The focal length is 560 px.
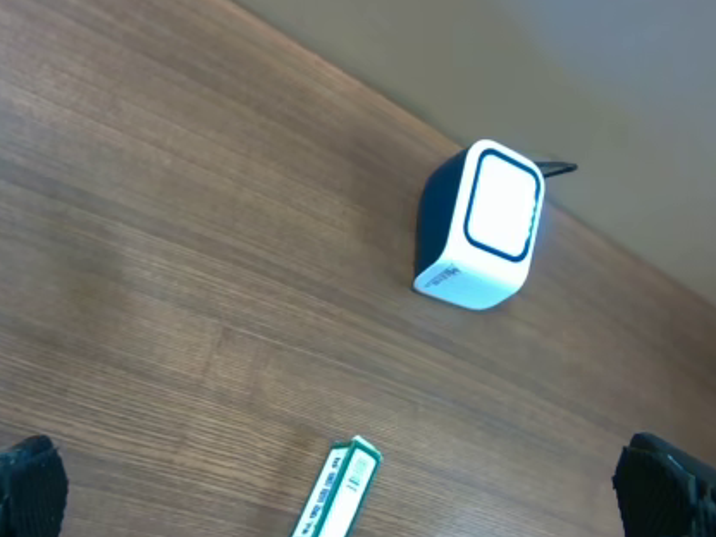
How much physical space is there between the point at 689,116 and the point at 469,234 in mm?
253

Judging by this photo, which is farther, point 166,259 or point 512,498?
point 512,498

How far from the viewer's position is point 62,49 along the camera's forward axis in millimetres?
387

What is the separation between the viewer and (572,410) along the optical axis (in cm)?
54.2

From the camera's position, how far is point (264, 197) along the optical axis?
436 mm

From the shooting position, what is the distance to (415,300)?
482 millimetres

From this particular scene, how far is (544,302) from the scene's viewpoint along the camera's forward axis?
0.574 metres

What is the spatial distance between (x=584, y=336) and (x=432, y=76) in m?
0.309

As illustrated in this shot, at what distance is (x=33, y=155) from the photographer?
353mm

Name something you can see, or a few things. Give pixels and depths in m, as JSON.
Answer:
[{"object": "box", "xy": [329, 512], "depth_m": 0.345}, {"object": "scanner", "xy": [482, 224], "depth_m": 0.453}]

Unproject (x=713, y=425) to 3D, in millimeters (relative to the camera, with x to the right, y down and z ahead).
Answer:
(420, 186, 665)

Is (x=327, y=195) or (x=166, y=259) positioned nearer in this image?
(x=166, y=259)

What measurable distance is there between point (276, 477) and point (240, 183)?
0.709ft

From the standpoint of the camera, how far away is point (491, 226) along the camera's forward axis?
1.499 ft

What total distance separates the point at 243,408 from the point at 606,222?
1.608 feet

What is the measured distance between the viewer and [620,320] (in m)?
0.634

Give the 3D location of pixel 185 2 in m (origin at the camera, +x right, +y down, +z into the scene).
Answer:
(-0.144, -0.221, 0.459)
